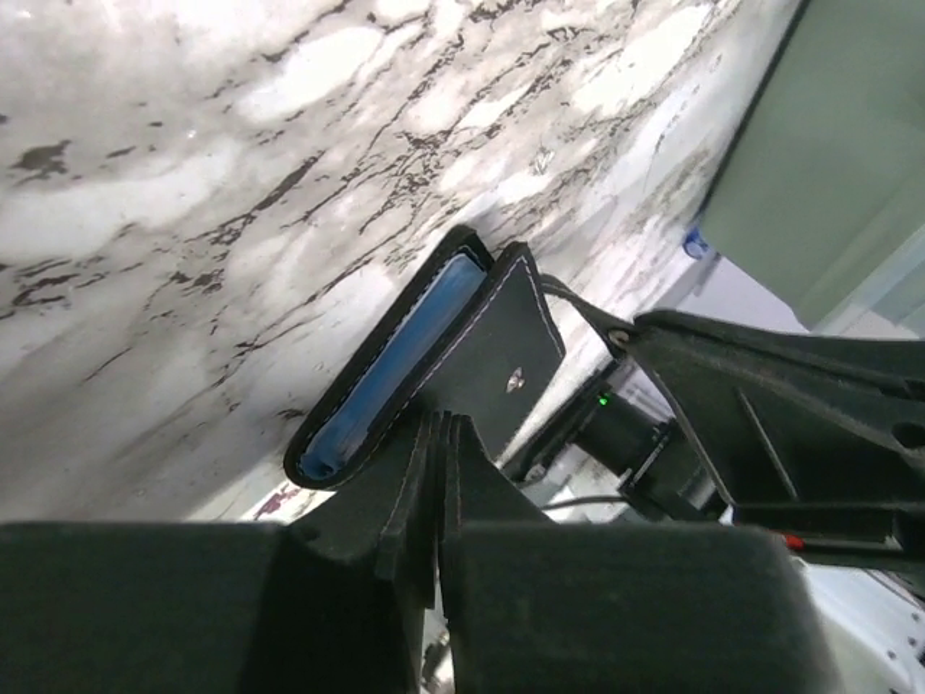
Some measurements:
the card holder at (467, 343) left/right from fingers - Right by 0.7 cm
